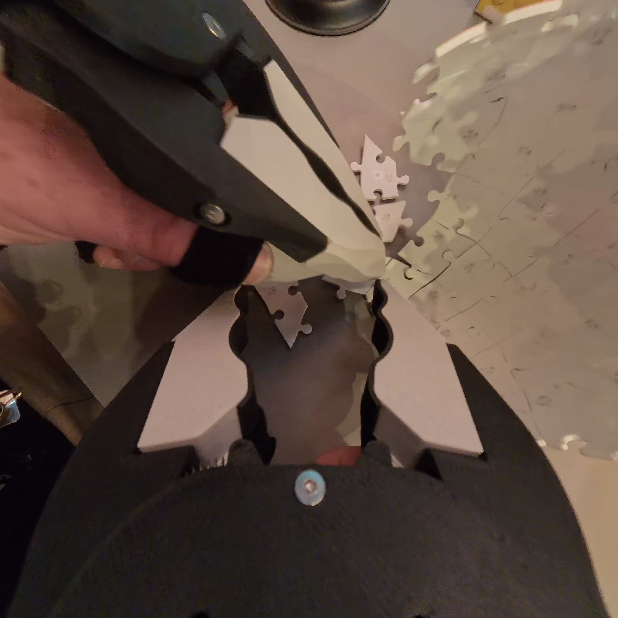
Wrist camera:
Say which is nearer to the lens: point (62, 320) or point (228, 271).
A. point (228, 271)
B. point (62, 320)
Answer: A
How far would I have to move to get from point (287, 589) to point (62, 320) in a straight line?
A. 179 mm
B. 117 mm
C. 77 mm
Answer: A
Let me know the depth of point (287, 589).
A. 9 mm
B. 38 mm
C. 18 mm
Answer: B
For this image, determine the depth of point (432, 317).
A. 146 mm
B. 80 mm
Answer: A
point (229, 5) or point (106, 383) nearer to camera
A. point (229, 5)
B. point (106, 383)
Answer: A
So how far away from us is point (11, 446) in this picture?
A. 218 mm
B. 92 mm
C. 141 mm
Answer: C
